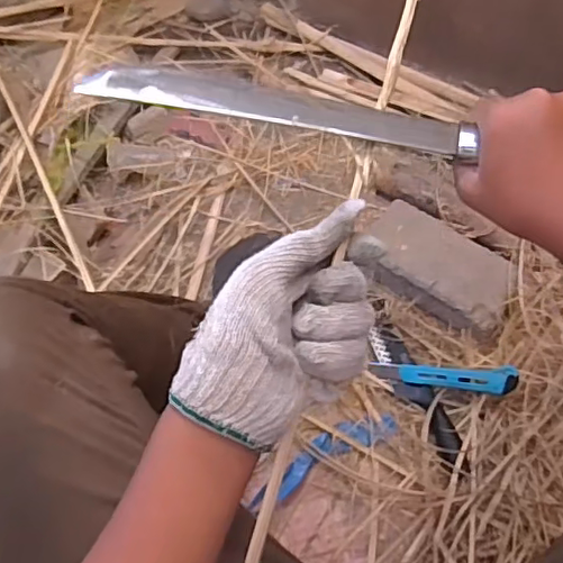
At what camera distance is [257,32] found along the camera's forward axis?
1.126 metres

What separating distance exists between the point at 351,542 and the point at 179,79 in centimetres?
55.1

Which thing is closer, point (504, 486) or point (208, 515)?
point (208, 515)

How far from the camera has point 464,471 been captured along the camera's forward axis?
0.746 m

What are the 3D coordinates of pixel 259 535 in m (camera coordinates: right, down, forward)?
(-0.011, 0.144, 0.383)

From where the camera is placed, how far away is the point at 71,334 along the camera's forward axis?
46.0 centimetres

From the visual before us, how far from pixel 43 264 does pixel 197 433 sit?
0.618 meters

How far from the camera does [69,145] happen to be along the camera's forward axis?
0.995 m

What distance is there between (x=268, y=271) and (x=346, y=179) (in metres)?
0.636

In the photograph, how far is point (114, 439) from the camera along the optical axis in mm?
435

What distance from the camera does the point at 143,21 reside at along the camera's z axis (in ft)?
3.818

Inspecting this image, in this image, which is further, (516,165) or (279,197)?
(279,197)

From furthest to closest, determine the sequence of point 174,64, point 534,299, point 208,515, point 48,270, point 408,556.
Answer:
point 174,64 → point 48,270 → point 534,299 → point 408,556 → point 208,515

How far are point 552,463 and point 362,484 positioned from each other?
0.740ft

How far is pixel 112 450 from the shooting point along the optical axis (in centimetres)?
42.9

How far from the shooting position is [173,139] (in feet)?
3.425

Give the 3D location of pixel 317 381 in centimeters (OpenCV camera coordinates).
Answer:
(2.4, 6.2, 40.5)

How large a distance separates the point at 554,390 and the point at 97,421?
57.5 cm

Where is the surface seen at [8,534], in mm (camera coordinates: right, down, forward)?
(-156, 145, 404)

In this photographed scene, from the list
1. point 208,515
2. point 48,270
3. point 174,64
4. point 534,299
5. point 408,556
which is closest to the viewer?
point 208,515

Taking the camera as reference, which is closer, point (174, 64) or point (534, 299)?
point (534, 299)

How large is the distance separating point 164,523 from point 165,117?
2.648ft

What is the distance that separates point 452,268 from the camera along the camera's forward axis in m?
0.822
